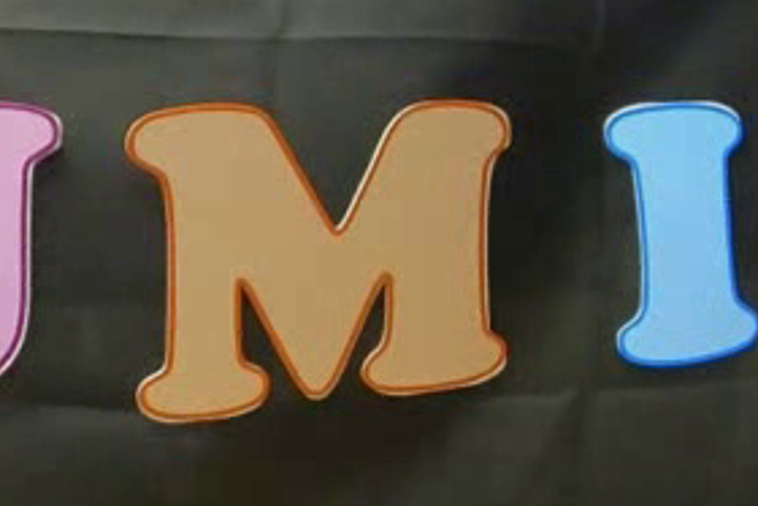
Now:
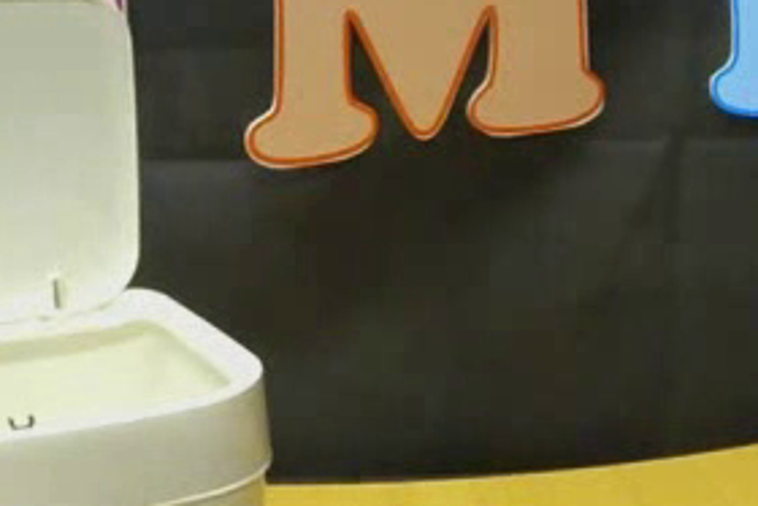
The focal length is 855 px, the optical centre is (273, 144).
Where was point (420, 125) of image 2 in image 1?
[313, 386]
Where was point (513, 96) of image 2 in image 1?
[408, 358]
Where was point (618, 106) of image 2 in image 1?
[521, 363]
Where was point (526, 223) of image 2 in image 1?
[424, 478]
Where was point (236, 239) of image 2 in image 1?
[129, 485]
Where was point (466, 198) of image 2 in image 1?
[362, 456]
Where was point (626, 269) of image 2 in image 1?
out of view
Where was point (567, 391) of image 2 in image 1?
out of view
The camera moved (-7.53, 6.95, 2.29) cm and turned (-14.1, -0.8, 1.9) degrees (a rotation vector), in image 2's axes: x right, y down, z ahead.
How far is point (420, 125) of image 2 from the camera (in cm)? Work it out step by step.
In image 1: (313, 386)
Lens distortion: too large to triangulate
Estimated depth ≈ 70.1 cm
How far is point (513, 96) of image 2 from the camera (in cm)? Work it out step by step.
In image 1: (408, 358)
Lens distortion: too large to triangulate
Estimated depth ≈ 70.1 cm
